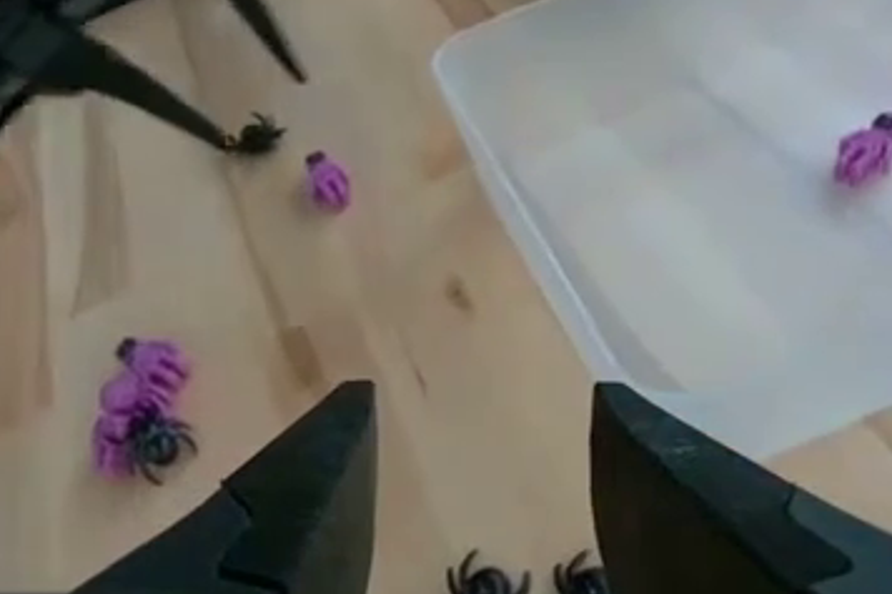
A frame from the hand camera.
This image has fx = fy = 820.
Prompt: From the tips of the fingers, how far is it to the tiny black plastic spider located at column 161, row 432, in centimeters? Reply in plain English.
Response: The Euclidean distance from the gripper fingertips to the tiny black plastic spider located at column 161, row 432 is 22.2 centimeters.

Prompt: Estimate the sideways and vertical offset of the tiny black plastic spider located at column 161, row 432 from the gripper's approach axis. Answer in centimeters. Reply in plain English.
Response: To center the tiny black plastic spider located at column 161, row 432 on the tool axis, the gripper moves 10.6 centimeters to the left and 9.8 centimeters down.

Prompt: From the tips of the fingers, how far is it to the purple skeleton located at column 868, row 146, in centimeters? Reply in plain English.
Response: The Euclidean distance from the gripper fingertips to the purple skeleton located at column 868, row 146 is 25.7 centimeters.

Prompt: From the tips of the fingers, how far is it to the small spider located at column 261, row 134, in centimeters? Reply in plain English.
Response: The Euclidean distance from the gripper fingertips to the small spider located at column 261, row 134 is 33.3 centimeters.

